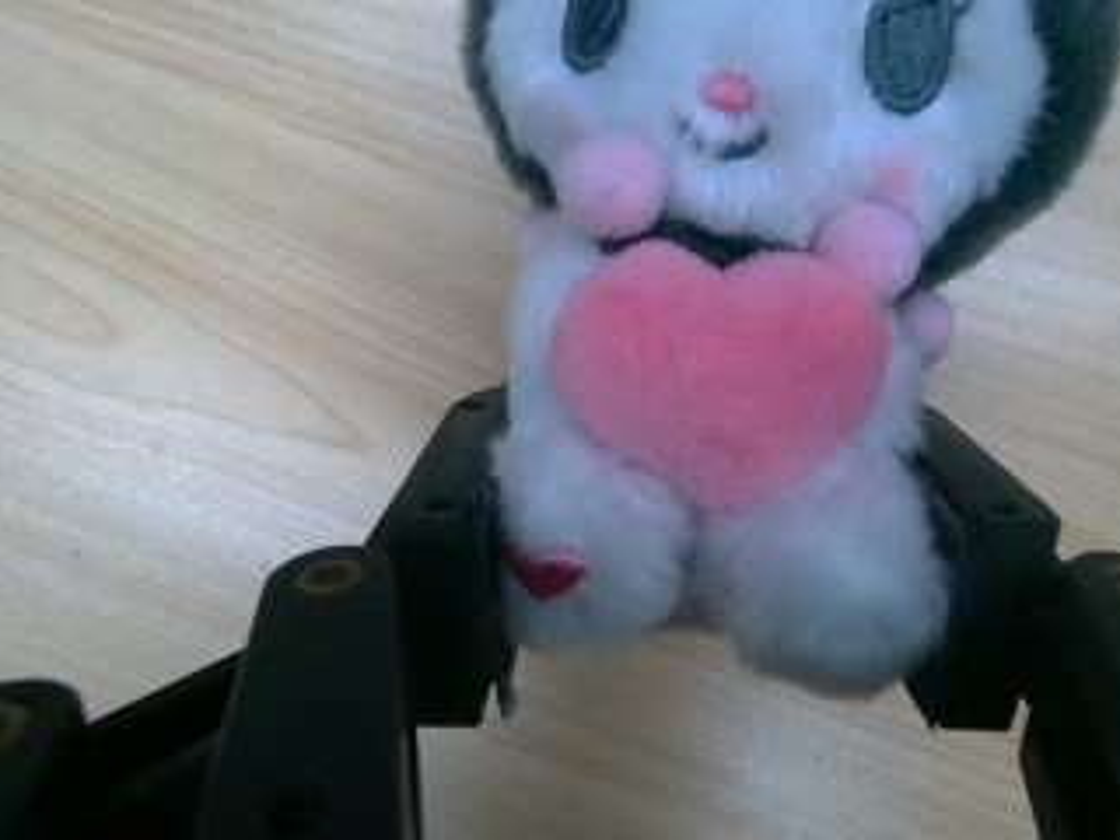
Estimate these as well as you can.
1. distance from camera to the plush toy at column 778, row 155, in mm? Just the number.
60
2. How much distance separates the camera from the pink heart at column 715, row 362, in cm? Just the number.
5.7
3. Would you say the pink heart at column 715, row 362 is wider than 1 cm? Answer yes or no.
yes
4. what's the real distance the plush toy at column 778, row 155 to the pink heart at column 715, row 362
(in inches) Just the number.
0.7
